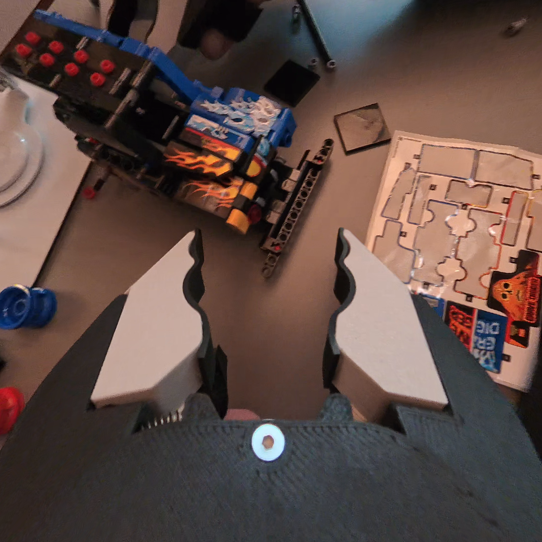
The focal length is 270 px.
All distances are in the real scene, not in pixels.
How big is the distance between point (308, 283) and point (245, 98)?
0.115 m

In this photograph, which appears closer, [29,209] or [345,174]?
[345,174]

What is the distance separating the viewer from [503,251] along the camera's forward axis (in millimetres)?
158

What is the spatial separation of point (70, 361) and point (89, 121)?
0.124m

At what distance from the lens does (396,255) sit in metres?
0.167

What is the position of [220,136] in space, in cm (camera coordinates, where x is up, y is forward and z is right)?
(6.9, 13.3, -2.5)

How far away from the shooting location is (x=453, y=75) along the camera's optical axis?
0.605 ft

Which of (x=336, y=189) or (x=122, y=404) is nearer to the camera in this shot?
(x=122, y=404)

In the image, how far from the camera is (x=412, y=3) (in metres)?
0.201

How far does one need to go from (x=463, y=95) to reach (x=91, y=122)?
0.236 meters

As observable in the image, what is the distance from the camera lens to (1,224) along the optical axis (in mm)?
220

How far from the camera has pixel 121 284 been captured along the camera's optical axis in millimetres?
196

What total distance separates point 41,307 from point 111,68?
16.6 centimetres

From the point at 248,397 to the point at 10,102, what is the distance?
340 mm

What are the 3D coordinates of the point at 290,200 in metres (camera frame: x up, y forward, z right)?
(0.047, 0.175, 0.013)

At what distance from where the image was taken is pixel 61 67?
0.408 feet

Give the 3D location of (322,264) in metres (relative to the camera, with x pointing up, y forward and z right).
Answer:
(0.005, 0.175, 0.034)

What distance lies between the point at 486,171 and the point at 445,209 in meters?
0.035

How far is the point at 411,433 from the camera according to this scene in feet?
0.182

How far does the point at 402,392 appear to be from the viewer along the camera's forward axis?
0.205 ft

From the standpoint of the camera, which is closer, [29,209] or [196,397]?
[196,397]

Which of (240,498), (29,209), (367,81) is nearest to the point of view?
(240,498)

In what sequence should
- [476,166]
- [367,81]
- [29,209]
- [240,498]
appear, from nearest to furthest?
[240,498] → [476,166] → [367,81] → [29,209]
